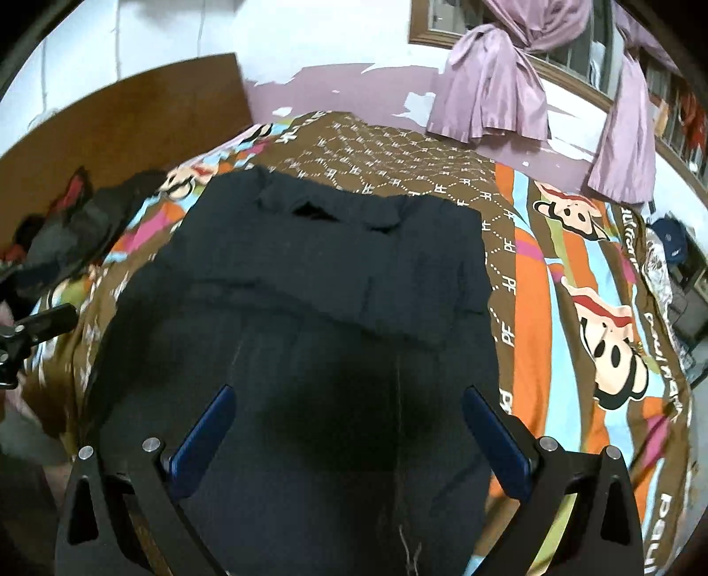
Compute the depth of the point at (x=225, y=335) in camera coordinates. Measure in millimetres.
About 278 millimetres.

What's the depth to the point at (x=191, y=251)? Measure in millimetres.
About 346 millimetres.

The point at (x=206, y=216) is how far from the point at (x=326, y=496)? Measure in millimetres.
roughly 432 millimetres

